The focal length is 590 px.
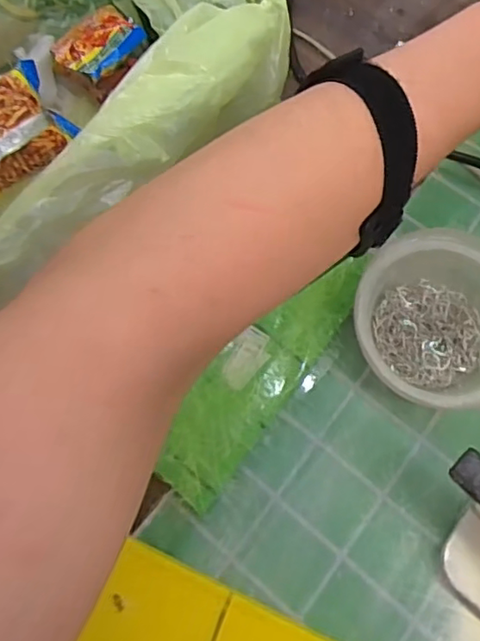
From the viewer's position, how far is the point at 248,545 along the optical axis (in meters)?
0.355

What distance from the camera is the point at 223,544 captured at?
14.00 inches

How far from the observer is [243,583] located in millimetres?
352

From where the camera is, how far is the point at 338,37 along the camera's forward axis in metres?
0.430

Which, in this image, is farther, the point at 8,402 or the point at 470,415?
the point at 470,415

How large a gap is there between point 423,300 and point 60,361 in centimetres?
25.1

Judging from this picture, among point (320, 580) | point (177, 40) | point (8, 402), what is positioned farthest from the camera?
point (320, 580)

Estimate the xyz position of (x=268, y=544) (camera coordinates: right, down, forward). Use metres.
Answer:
(0.018, 0.119, 0.354)

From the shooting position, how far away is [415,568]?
0.343m

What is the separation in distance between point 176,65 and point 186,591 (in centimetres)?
27.7

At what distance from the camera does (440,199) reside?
388mm

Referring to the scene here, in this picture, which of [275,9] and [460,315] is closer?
[275,9]

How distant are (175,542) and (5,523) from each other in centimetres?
20.8

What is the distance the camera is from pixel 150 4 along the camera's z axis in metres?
0.342

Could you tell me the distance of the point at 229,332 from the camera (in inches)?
8.47

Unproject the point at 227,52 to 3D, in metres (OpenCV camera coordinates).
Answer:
(-0.007, -0.148, 0.308)

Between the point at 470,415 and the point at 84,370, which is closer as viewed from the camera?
the point at 84,370

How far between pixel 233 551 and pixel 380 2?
40.4cm

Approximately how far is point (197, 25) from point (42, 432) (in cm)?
24.5

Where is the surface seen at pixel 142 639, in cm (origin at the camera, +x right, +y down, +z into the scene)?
(-4.6, 15.5, 33.7)

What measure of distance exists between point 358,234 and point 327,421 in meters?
0.144

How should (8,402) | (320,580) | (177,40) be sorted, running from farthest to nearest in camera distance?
(320,580) → (177,40) → (8,402)

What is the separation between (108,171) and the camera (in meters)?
0.305
